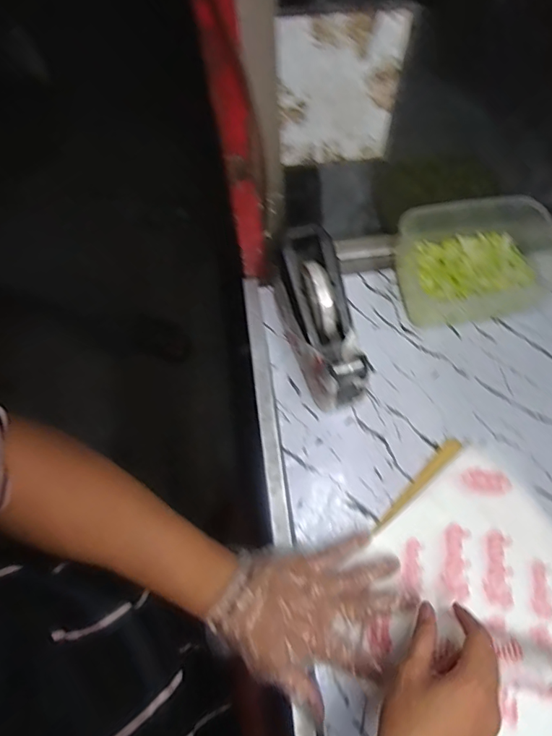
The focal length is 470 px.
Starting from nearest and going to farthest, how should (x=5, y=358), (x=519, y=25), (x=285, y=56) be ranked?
(x=285, y=56) < (x=519, y=25) < (x=5, y=358)

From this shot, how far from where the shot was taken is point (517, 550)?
0.497 meters

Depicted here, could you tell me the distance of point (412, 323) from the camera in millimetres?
596

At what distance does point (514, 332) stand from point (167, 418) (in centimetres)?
123.6

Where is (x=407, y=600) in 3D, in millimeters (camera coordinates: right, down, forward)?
(130, 223, 463)

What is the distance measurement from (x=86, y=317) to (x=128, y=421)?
361 millimetres

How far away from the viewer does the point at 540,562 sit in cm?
49.3

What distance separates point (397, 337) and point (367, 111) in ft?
0.907

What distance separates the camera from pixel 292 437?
1.824ft

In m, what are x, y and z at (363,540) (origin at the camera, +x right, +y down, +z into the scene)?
(0.095, 0.180, 0.504)

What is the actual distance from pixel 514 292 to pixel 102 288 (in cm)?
126.8

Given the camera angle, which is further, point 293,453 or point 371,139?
point 293,453

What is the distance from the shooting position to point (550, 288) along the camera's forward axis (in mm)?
578

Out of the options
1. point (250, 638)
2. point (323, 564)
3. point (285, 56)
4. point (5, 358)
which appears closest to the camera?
point (285, 56)

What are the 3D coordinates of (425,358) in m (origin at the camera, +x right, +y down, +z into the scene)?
(0.193, -0.013, 0.581)

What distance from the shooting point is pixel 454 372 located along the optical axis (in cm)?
57.4

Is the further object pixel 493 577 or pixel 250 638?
pixel 493 577

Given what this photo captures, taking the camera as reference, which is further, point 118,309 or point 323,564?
point 118,309

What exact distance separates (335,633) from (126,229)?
128.1 cm

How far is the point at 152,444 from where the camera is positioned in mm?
1588

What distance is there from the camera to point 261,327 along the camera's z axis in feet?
1.979

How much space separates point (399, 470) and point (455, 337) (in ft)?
0.614

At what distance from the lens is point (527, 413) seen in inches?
21.77
